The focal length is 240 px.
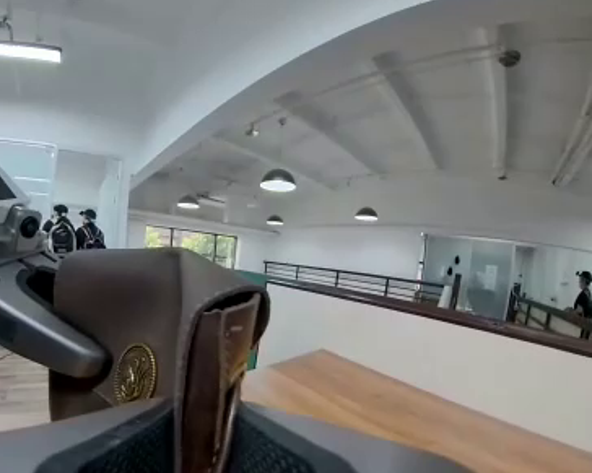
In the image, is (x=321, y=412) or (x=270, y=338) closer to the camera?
(x=321, y=412)

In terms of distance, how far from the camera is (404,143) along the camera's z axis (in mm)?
5158

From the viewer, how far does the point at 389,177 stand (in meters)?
6.603

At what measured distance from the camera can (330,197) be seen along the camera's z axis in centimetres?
707.5

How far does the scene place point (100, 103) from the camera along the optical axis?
2612 millimetres

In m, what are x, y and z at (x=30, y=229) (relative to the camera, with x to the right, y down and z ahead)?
(-0.193, -0.015, 0.115)

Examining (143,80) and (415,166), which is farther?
(415,166)

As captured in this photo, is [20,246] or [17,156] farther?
[17,156]

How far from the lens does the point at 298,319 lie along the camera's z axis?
104.4 centimetres

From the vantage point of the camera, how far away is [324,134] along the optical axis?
489.8 cm

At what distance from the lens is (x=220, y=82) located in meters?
1.802

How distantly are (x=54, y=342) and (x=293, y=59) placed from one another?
161.8cm

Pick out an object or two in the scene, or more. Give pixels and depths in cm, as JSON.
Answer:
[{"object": "round gold emblem", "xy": [130, 373], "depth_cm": 9.5}]

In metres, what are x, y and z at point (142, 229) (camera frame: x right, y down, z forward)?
(-3.623, -0.268, 5.137)

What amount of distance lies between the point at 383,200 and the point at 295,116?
11.158 feet

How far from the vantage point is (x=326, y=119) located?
457.0cm

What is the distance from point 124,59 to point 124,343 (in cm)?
397.6

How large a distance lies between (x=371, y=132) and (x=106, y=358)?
5.512 metres
